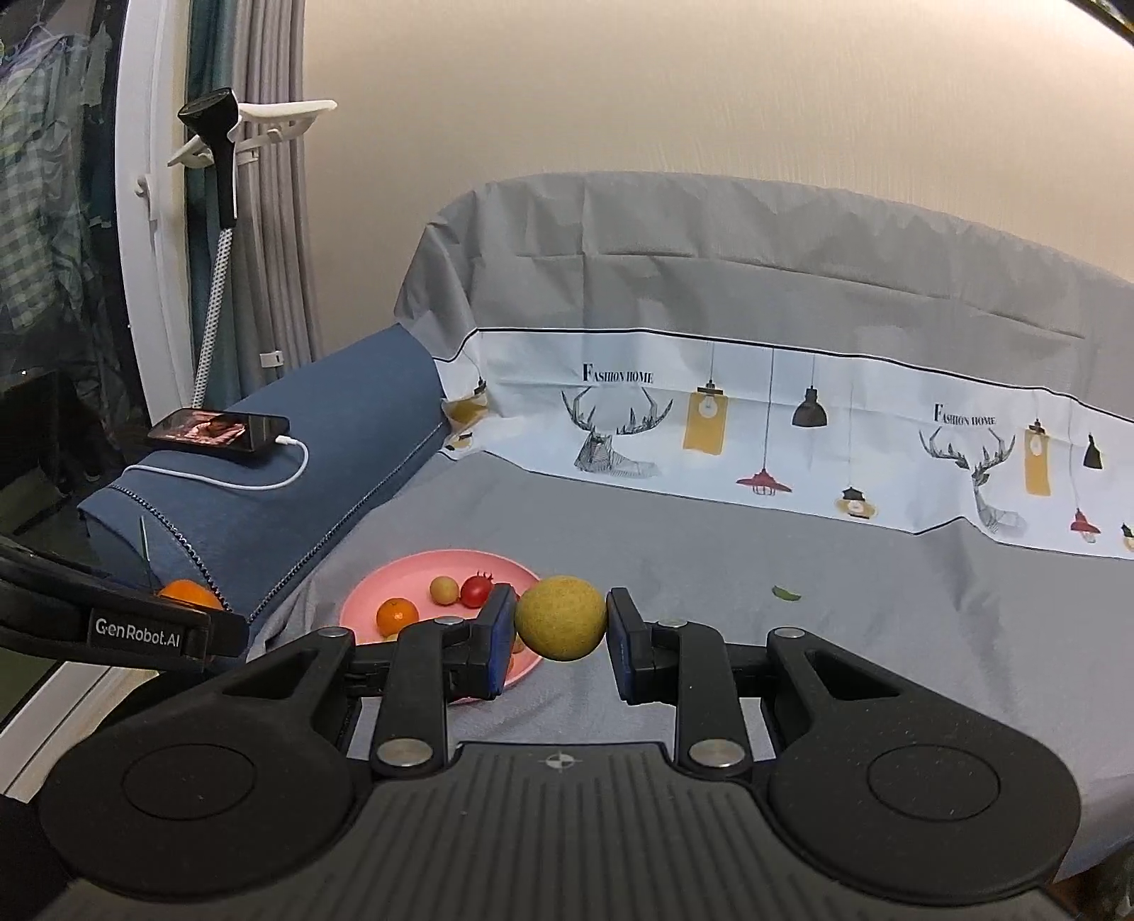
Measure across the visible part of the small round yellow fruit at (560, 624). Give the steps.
True span ≈ 2.3 cm
Edge pixels: (560, 575), (560, 660)
Span in pixels = 660 - 575 = 85 px
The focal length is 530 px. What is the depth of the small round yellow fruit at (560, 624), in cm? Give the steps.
Distance from the camera = focal length * true span / span in pixels = 530 * 2.3 / 85 = 14.3 cm
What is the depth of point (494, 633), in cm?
10.9
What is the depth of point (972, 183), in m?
0.673
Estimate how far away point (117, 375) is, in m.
1.501
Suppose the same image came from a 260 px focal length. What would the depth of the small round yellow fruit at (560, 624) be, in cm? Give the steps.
Distance from the camera = focal length * true span / span in pixels = 260 * 2.3 / 85 = 7.0 cm
